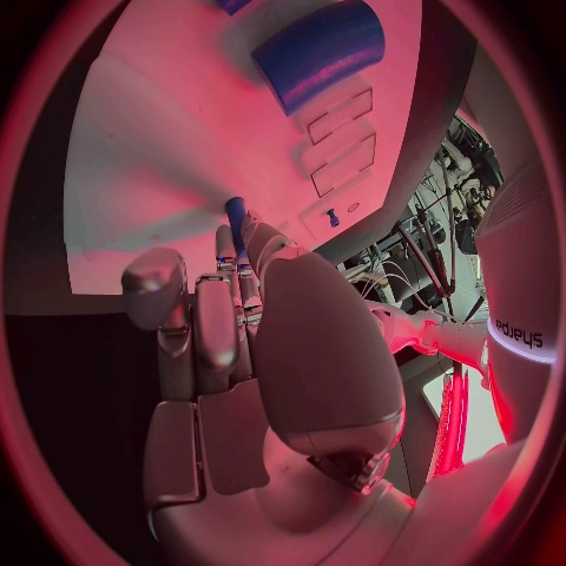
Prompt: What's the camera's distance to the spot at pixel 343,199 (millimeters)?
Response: 205 mm from the camera.

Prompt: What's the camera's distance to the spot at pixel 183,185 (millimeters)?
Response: 95 mm from the camera.

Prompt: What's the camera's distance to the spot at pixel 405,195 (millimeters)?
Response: 290 mm from the camera.

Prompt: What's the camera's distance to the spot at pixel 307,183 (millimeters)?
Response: 154 mm from the camera.

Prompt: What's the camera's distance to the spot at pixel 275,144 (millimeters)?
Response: 102 mm from the camera.

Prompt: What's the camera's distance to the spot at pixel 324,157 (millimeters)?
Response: 110 mm from the camera.

